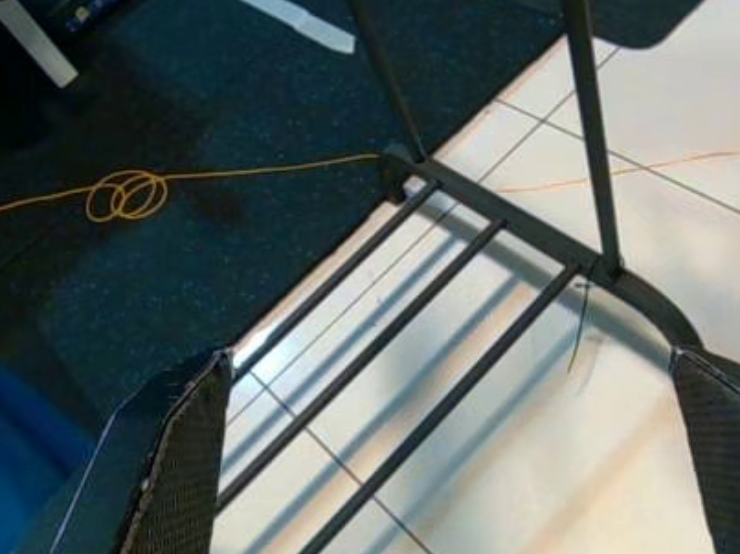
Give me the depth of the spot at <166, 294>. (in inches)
44.3 inches

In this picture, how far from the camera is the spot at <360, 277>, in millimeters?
1022 millimeters

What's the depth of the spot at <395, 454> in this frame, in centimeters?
73.7 centimeters

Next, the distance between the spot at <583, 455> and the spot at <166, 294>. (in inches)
25.6 inches

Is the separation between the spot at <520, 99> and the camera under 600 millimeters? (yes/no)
No

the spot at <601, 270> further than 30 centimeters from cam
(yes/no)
Yes

